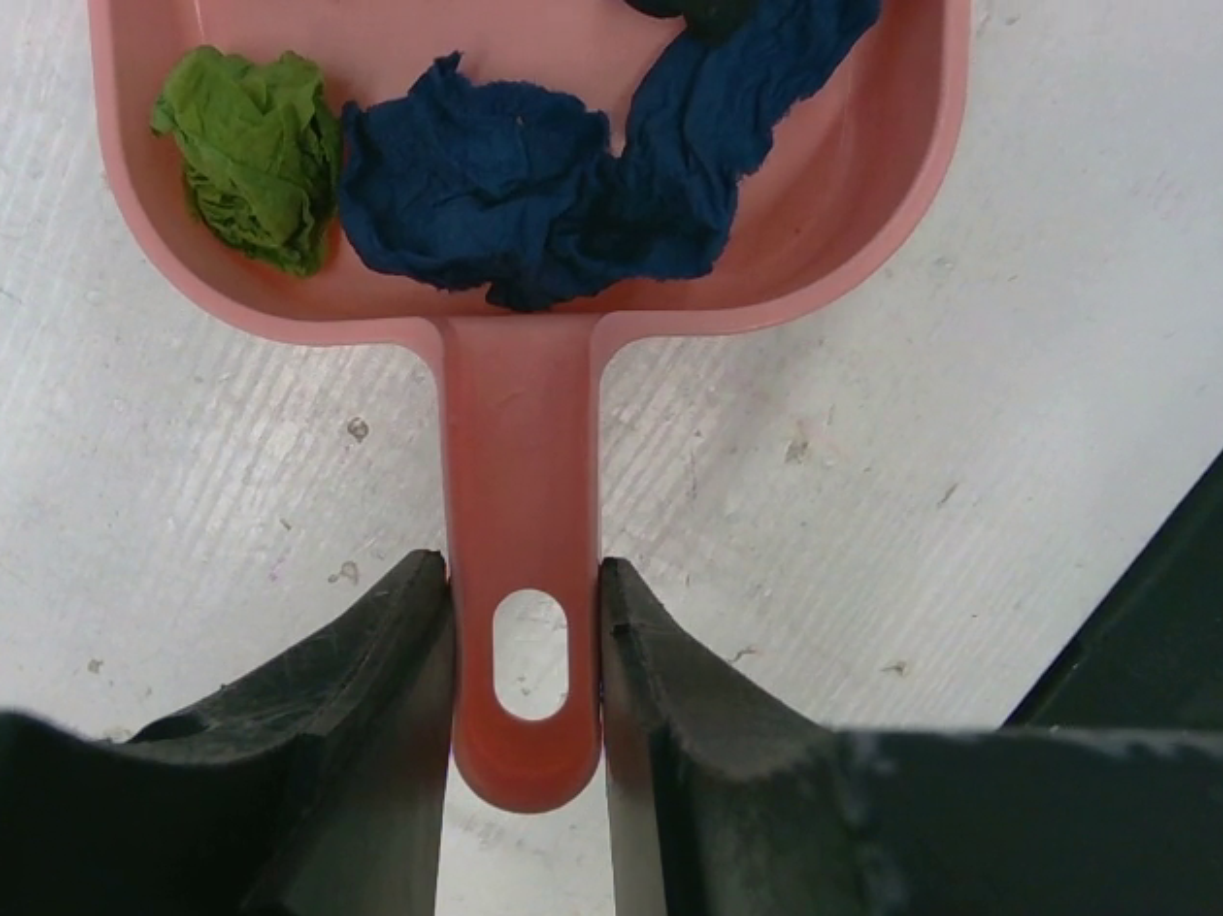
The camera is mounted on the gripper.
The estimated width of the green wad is 0.026 m.
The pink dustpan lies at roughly 0.136 m from the camera.
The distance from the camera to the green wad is 0.139 m.
